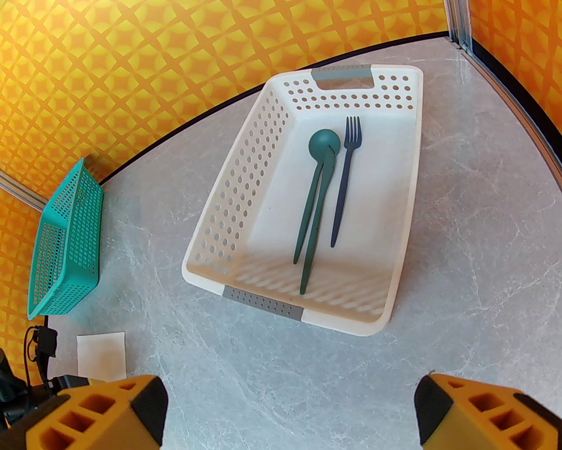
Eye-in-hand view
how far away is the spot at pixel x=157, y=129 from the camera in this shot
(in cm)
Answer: Its depth is about 59 centimetres.
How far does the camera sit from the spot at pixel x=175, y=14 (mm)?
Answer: Around 354 millimetres.
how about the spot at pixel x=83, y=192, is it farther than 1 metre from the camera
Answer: no
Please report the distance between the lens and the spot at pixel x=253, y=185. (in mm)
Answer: The depth is 358 millimetres.
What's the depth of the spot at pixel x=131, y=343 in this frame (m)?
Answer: 0.40 metres or so.
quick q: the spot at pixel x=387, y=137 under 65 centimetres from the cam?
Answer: yes
